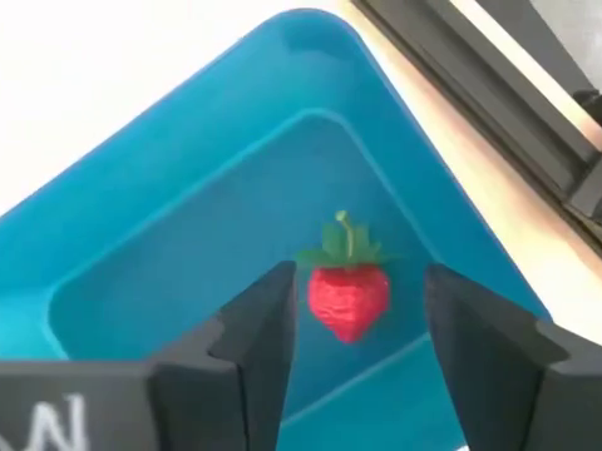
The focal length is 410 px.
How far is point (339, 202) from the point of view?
0.179 m

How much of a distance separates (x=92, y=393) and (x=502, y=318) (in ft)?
0.217

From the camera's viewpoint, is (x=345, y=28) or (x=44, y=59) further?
(x=44, y=59)

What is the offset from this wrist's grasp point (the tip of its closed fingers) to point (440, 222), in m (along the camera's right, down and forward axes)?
(0.040, -0.019, 0.050)

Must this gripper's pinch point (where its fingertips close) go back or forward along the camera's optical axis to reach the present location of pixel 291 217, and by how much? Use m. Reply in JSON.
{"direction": "forward", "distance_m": 0.074}

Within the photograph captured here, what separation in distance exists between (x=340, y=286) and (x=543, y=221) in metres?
0.094

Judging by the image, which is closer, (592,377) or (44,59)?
(592,377)

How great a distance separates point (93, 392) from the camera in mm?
35

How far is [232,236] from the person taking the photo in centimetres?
18.6

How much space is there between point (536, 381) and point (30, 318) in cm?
20.6

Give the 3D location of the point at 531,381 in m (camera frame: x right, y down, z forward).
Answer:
(0.036, 0.024, 0.061)

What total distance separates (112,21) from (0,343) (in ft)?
0.490

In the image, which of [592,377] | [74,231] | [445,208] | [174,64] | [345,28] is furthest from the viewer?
[174,64]

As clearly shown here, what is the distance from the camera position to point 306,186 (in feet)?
0.595

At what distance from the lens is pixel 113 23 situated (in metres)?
0.193

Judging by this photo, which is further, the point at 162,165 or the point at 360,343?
the point at 360,343

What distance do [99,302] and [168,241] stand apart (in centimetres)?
4.4

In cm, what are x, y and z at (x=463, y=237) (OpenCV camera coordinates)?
(5.4, 0.4, 13.3)

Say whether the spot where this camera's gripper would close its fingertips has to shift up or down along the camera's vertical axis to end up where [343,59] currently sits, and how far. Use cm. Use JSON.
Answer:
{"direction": "up", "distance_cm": 7.2}

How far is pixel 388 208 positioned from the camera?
177mm

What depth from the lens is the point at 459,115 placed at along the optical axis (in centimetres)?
17.3

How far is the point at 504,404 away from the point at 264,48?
0.369 feet

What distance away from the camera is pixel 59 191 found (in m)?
0.127

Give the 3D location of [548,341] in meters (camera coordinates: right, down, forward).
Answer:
(0.040, 0.019, 0.064)

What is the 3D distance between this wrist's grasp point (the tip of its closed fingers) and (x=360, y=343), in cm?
7.9

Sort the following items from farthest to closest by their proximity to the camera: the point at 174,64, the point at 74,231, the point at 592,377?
the point at 174,64, the point at 74,231, the point at 592,377

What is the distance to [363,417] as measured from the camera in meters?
0.177
